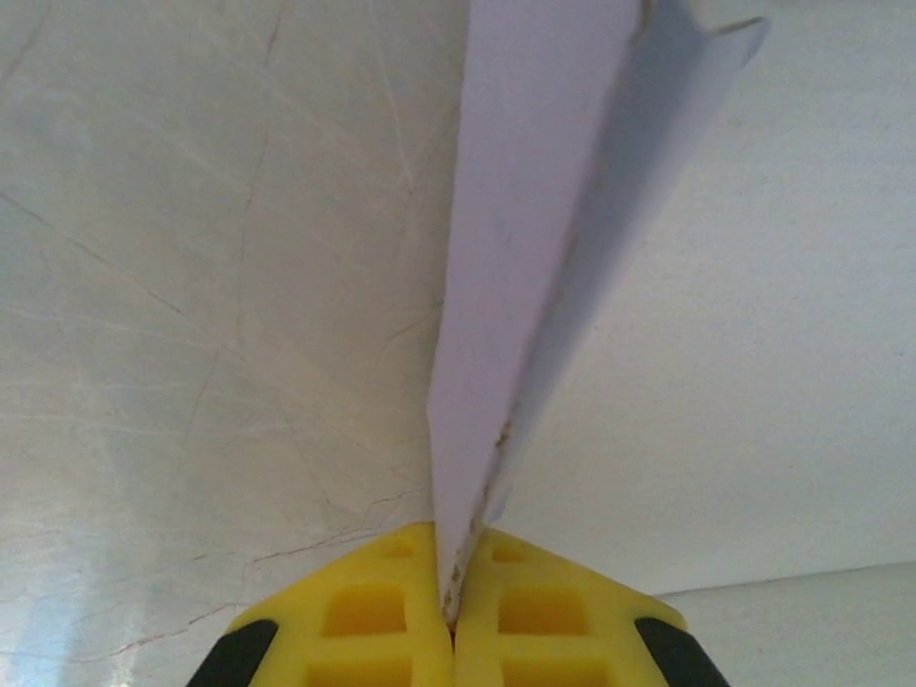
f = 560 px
Input: how far left or right do the fingers have to go to be in line with the paper box at [515, 258]
Output: Roughly 6 mm right.
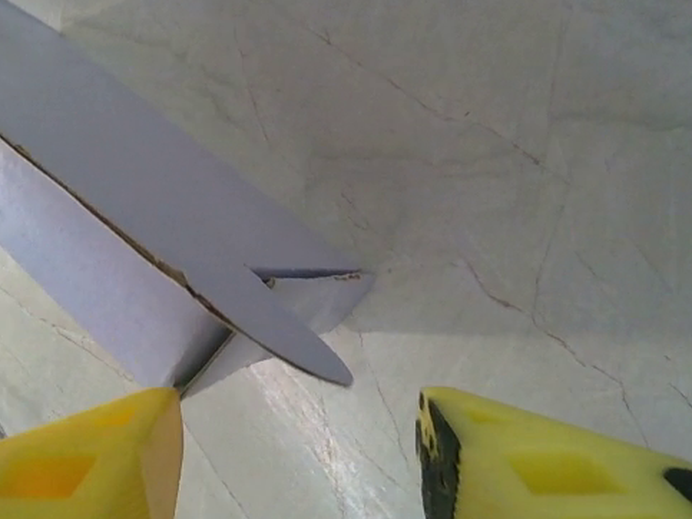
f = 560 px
Input: how far left or right do the fingers have to go to be in line with the box at [109, 218]
Output: Roughly 36 mm left.
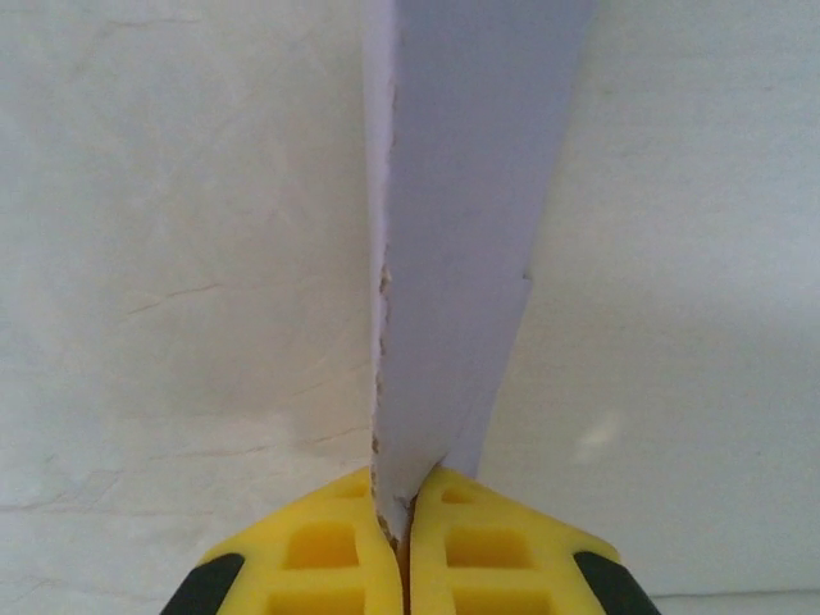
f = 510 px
Input: how far left or right do the fingers have to go to be in line with the paper box at [461, 231]
Output: Roughly 9 mm right.
